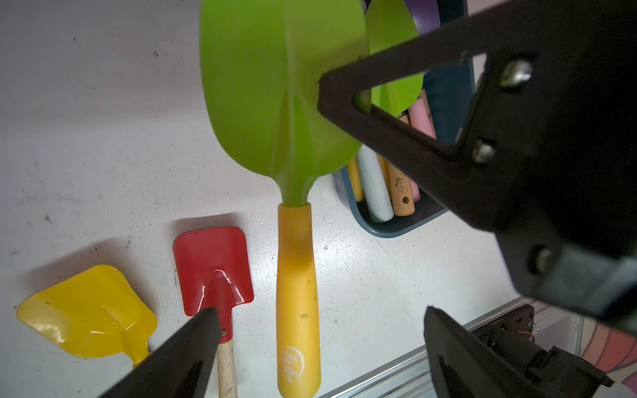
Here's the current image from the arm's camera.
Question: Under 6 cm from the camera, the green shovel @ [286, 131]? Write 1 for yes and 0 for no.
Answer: 0

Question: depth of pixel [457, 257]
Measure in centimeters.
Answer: roughly 35.6 cm

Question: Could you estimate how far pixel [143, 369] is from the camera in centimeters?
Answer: roughly 6.3 cm

